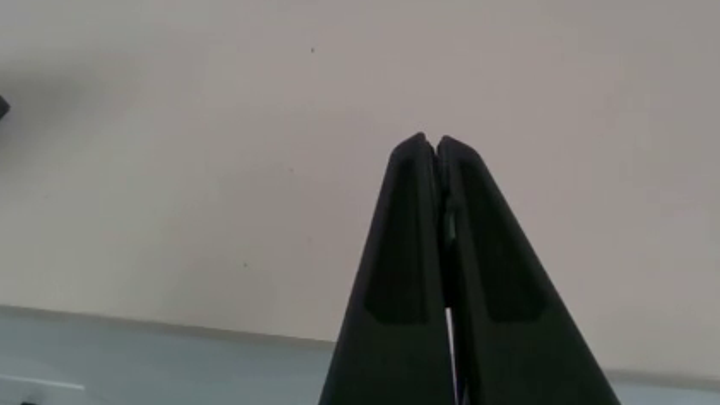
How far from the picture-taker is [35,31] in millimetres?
553

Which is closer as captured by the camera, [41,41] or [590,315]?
[590,315]

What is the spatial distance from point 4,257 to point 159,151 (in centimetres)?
12.5

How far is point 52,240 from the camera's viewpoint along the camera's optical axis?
1.332 feet

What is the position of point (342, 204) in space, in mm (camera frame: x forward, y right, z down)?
(372, -10, 1)

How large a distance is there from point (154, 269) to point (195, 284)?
0.111 ft

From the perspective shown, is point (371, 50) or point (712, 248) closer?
point (712, 248)

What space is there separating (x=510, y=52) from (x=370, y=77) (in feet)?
0.365

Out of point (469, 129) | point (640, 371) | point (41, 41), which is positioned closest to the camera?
point (640, 371)

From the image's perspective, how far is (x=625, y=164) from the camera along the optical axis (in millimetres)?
347

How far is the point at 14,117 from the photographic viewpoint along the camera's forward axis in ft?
1.597

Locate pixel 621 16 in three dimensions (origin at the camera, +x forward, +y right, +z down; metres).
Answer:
(0.423, 0.208, -0.148)

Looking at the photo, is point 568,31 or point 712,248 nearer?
point 712,248

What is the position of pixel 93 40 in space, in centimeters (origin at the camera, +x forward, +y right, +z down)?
(52.7, -24.6, -15.1)

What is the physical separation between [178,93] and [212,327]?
0.697 feet

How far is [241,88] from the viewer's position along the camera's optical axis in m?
0.454

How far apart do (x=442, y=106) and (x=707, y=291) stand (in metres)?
0.206

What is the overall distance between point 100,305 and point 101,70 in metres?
0.230

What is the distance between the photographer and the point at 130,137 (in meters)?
0.447

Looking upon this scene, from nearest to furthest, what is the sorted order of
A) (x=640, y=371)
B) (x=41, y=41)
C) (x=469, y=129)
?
1. (x=640, y=371)
2. (x=469, y=129)
3. (x=41, y=41)

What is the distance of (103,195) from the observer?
1.375ft

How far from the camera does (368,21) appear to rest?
1.551ft

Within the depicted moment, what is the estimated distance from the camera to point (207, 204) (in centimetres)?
39.6
